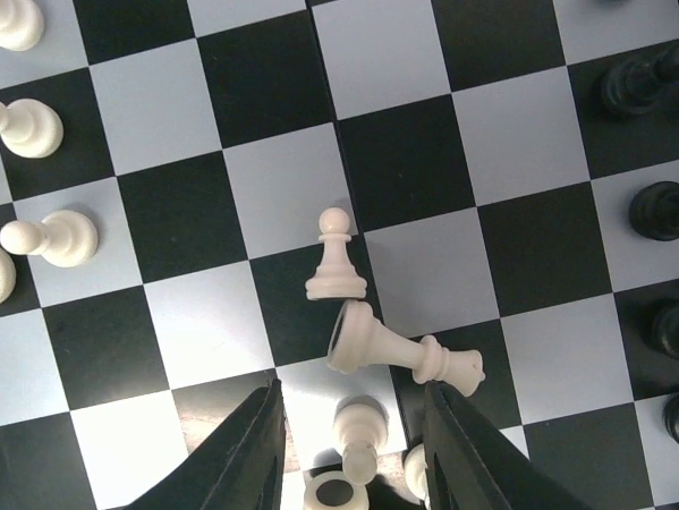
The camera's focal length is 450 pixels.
Query: Tell me the distance between the spot at pixel x=515, y=343 and the spot at pixel x=42, y=108. (Unit: cm)
Result: about 14.5 cm
Query: For this image, determine the depth of the spot at pixel x=42, y=108. (Unit: cm)
Result: about 11.9 cm
Query: How far back from the lens is the spot at pixel x=405, y=499? (Unit: cm)
Result: about 12.6 cm
Query: Depth reading at the spot at pixel x=393, y=82? (Unit: cm)
Result: about 12.0 cm
Query: How far apart, point to point, are the spot at pixel x=405, y=499 and the spot at pixel x=393, y=82? (Unit: cm)
Result: about 11.7 cm
